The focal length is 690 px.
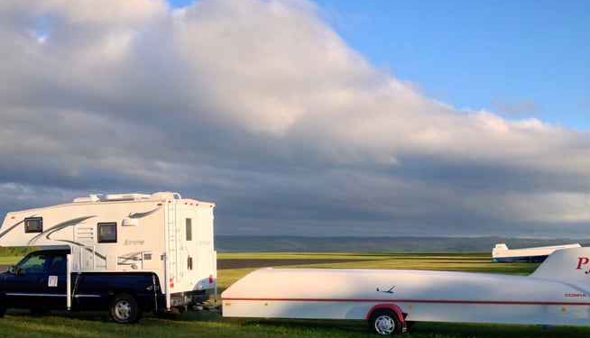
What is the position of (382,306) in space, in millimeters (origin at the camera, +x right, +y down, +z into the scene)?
(1883, 2970, 14797)

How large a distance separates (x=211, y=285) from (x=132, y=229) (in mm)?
2778

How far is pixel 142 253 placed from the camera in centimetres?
1709

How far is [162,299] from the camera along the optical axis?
54.3 ft

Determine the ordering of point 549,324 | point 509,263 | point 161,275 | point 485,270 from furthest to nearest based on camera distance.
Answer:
point 509,263 → point 485,270 → point 161,275 → point 549,324

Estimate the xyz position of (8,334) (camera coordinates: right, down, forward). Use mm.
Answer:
(-6160, 3571, 14618)

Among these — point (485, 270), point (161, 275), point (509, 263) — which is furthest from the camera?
point (509, 263)

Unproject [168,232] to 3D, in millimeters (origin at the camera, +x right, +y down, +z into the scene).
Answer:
(-3166, 1602, 17056)

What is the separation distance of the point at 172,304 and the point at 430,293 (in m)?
6.25

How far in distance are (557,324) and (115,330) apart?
965 cm

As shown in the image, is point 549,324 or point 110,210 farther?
point 110,210

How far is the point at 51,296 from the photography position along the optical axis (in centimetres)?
1736

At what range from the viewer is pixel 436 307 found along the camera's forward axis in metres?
14.6

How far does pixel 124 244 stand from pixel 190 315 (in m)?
2.95

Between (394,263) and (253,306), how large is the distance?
162 feet

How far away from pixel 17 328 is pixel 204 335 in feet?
15.0

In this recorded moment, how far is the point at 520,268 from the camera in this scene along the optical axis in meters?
49.0

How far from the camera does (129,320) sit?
657 inches

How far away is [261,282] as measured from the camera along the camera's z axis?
15888mm

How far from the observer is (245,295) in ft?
52.1

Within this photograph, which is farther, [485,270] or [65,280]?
[485,270]

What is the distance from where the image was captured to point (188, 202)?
58.3 ft

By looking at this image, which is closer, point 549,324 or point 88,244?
point 549,324
